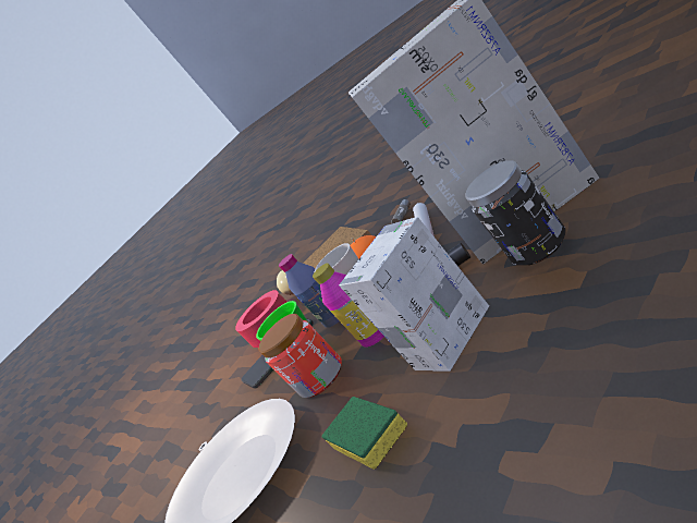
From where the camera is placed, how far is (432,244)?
74.2cm

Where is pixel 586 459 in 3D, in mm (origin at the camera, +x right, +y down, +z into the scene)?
(195, 162, 515)

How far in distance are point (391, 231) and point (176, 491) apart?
1.678 ft

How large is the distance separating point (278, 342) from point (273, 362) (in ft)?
0.11

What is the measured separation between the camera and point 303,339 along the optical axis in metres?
0.88

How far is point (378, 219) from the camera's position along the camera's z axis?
132.3 cm

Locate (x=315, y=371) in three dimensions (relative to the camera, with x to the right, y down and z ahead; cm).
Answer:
(-4.7, 15.6, 88.6)

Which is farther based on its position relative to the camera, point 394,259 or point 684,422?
point 394,259

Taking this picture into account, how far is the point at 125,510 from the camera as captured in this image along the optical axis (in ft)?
3.43

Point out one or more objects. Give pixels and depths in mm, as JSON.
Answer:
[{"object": "jar", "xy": [515, 214], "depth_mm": 751}, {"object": "box", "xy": [416, 295], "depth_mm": 718}, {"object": "plate", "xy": [234, 465], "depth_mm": 900}]

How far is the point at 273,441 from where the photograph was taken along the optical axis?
87.7cm

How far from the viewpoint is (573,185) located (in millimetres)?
844

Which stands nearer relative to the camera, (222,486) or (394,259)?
(394,259)

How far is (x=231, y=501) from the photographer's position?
829 millimetres

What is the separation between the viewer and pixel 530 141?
2.684 feet

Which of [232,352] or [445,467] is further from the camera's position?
[232,352]

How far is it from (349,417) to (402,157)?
337 millimetres

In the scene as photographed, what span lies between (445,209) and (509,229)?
0.11 m
